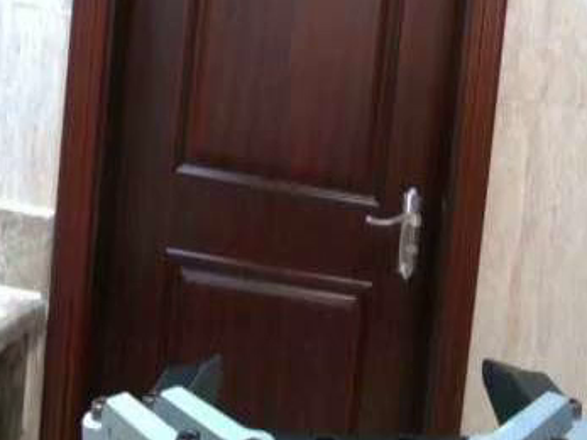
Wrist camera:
The spot at pixel (271, 73) is how far from the spot at pixel (567, 244)? Give it in inches.
Answer: Around 25.9 inches.
camera to the spot at pixel (49, 352) distance pls
Give it in inches.
Answer: Around 41.9 inches.
From the camera, how far is the spot at pixel (476, 417)? Give it in inches.
Answer: Around 42.4 inches.
What is the true 3D distance from the spot at pixel (510, 225) to the spot at pixel (276, 85)? Give it in inches.
Answer: Around 20.6 inches.
How far away from the viewer does the spot at pixel (510, 225) sit? Give it in inches.
Answer: Around 42.1 inches.
I'd like the distance from the camera to the spot at pixel (567, 244). Give it in inches.
Answer: Around 42.1 inches.
dist the spot at pixel (476, 417) to the spot at pixel (367, 253)? Give it in inches.
Answer: Around 12.9 inches.
